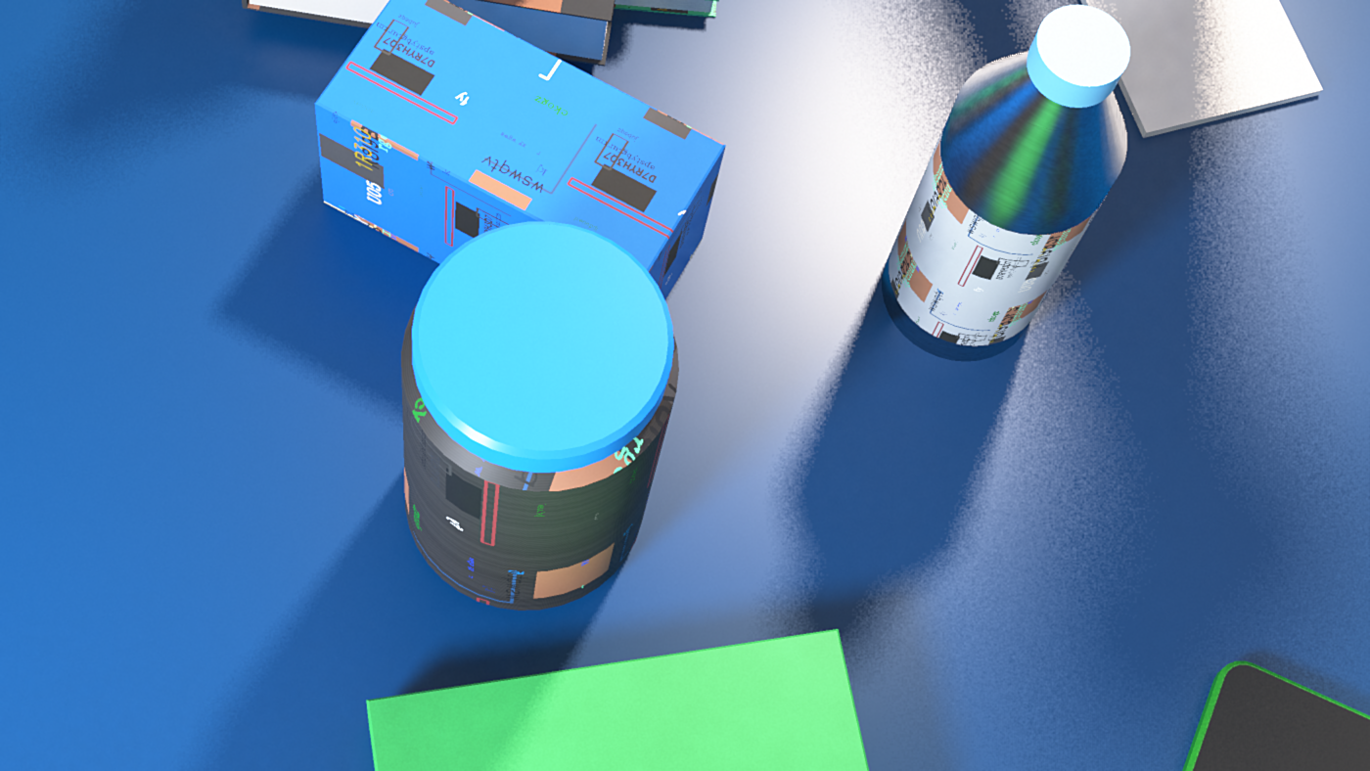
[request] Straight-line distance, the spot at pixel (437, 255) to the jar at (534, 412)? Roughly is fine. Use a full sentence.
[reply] The spot at pixel (437, 255) and the jar at (534, 412) are 0.19 m apart.
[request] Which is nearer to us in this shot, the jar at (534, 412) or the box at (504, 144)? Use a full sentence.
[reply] Weighing the jar at (534, 412) against the box at (504, 144) for camera distance, the nearer is the jar.
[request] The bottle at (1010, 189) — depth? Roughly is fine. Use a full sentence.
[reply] The bottle at (1010, 189) appears at a camera distance of 0.72 m.
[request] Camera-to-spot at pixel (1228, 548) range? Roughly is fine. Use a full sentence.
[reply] The distance between the camera and the spot at pixel (1228, 548) comes out to 0.82 m.
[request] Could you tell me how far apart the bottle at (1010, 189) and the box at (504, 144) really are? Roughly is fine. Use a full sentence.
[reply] distance from the bottle at (1010, 189) to the box at (504, 144) is roughly 0.18 m
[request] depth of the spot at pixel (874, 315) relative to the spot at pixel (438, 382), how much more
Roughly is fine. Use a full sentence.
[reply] Taking the spot at pixel (438, 382) as the reference, the spot at pixel (874, 315) is farther away by 0.19 m.
